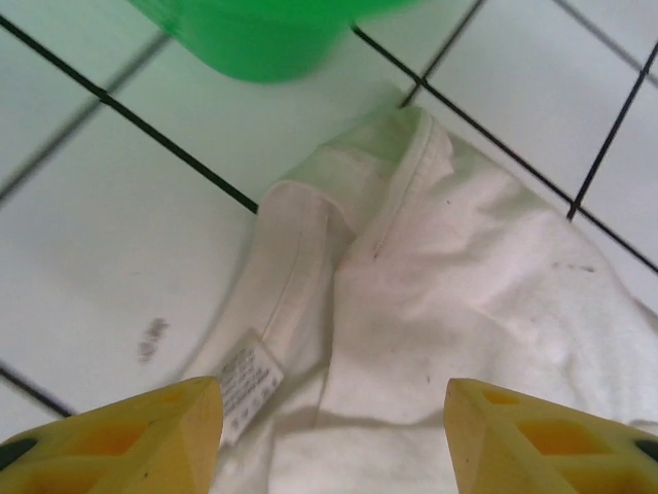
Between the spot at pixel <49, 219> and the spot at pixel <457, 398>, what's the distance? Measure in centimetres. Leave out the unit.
15.1
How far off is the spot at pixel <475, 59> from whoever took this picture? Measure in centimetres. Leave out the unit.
20.5
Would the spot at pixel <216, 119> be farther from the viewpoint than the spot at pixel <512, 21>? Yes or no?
no
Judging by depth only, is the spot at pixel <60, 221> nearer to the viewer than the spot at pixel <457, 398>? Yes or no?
no
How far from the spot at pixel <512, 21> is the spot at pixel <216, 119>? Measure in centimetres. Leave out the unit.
16.6
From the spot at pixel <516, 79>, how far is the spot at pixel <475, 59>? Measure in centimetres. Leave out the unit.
2.5
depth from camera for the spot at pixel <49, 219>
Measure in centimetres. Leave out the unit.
14.9
